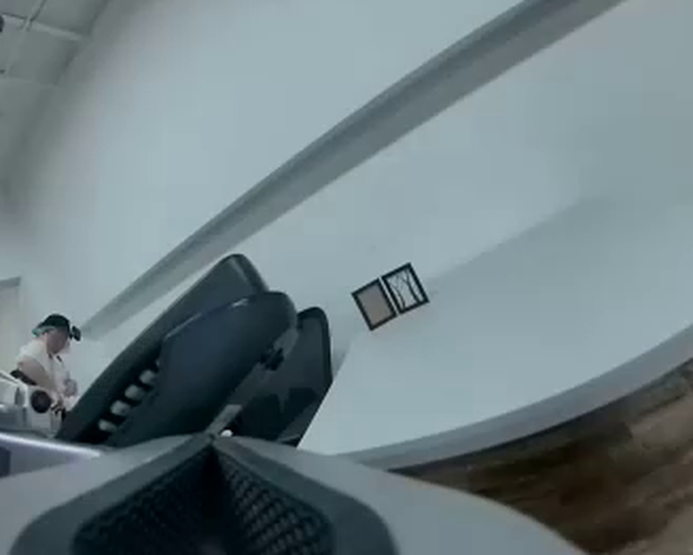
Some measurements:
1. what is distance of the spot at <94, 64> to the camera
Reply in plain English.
Roughly 1298mm from the viewpoint.
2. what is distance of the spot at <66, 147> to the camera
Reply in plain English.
The spot at <66, 147> sits about 1480mm away.
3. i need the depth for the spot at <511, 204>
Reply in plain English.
Somewhere near 1263mm.
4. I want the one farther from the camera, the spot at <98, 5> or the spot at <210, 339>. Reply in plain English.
Looks like the spot at <98, 5>.
